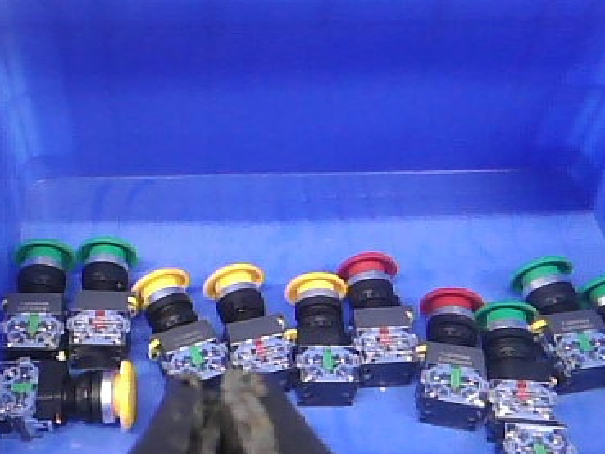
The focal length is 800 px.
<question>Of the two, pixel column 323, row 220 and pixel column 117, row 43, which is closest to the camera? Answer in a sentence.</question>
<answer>It's pixel column 117, row 43.</answer>
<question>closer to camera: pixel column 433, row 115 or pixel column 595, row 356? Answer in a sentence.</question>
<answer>Pixel column 595, row 356 is closest.</answer>
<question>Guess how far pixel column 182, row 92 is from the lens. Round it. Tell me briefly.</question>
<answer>52 centimeters.</answer>
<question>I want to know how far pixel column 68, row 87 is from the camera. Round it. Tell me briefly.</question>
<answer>50 centimeters from the camera.</answer>
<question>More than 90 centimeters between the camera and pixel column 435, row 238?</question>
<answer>no</answer>
